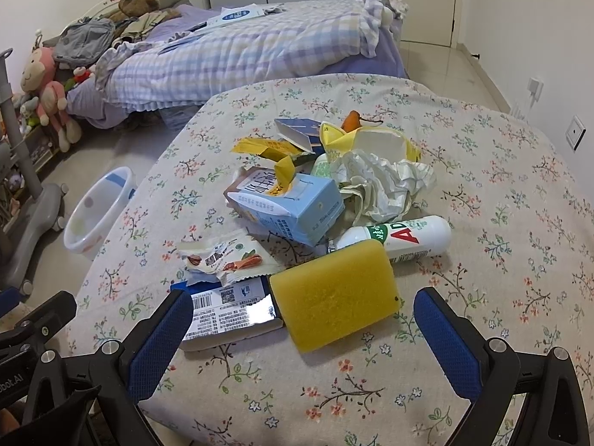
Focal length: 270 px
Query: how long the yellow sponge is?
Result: close to 85 mm
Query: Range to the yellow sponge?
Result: About 177 mm from the camera.
